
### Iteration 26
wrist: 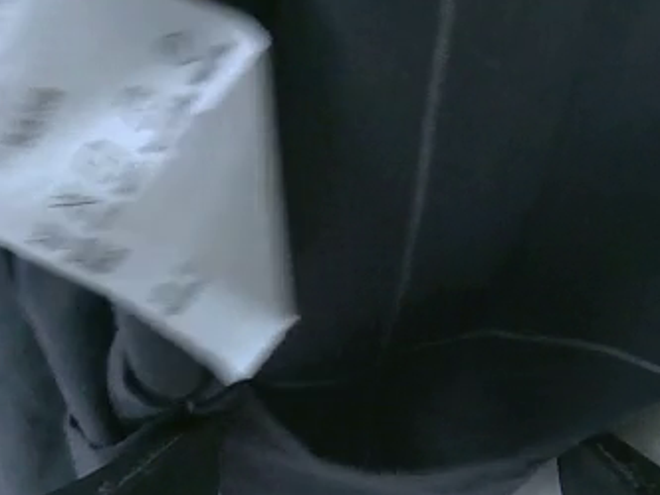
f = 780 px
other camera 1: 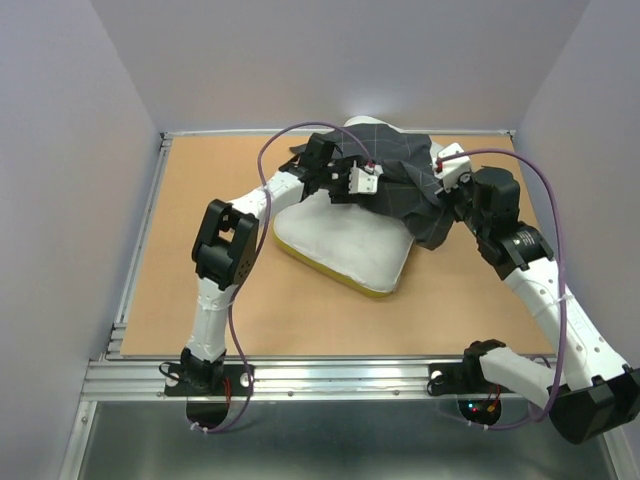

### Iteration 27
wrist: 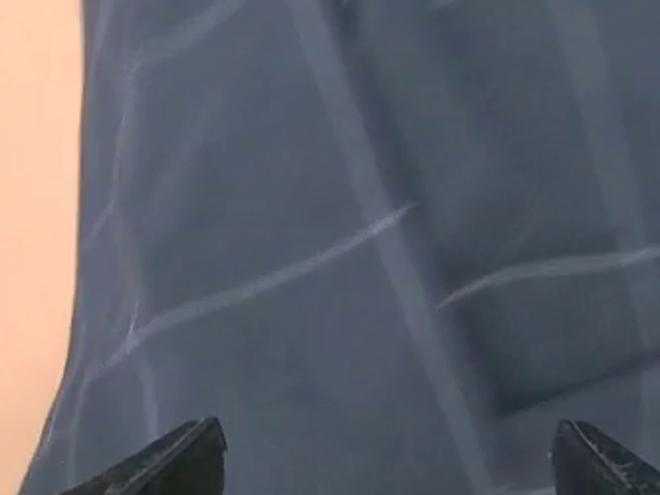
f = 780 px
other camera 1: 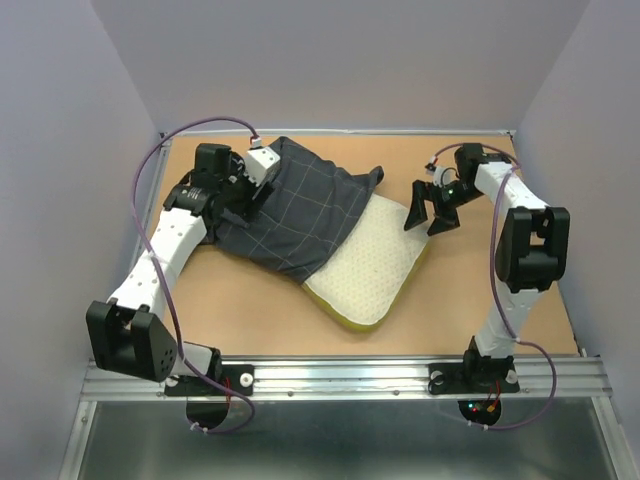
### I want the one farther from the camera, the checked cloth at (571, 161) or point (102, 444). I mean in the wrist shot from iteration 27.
point (102, 444)

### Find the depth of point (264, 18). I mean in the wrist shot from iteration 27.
32.4 cm

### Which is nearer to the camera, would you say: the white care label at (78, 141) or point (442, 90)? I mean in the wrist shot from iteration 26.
the white care label at (78, 141)

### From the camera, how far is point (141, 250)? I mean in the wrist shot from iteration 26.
10.4 cm

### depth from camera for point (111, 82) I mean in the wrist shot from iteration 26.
9.4 cm

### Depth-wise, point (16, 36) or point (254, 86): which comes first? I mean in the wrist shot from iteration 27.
point (254, 86)

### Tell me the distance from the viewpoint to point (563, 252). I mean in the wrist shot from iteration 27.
28.1 cm

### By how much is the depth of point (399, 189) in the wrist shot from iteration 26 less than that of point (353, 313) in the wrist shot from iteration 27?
17.9 cm

